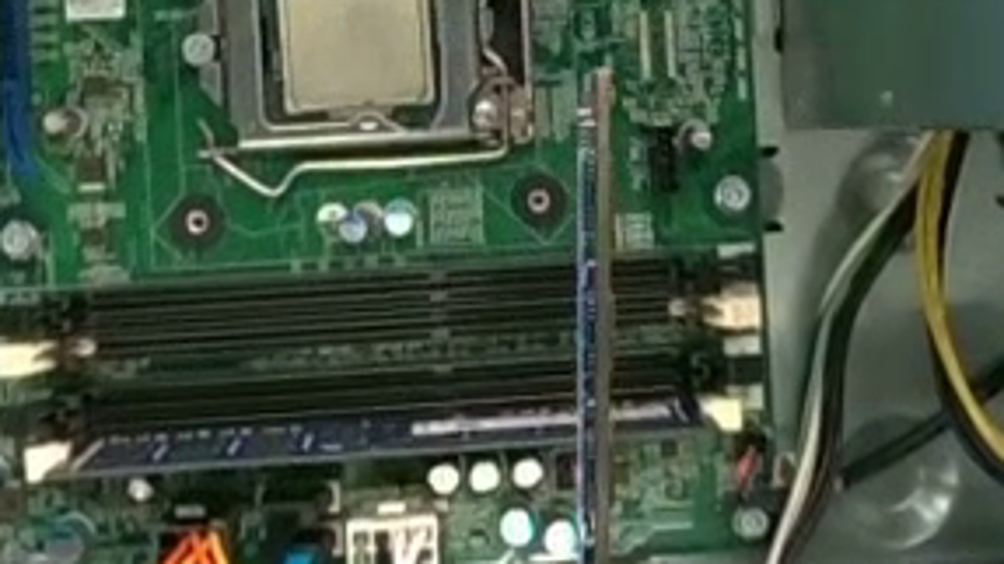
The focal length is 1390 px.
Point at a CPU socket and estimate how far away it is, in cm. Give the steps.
Position in the image: (355, 40)
Endpoints: (214, 46), (529, 31)
Size in the image = sqrt((529 - 214)^2 + (46 - 31)^2) = 315 px
Actual size ≈ 6.9 cm
Distance from the camera = focal length * actual size / size in the image = 1390 * 6.9 / 315 = 30.4 cm
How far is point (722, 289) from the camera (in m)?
0.30
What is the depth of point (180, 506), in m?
0.30
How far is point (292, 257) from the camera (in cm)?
30.5
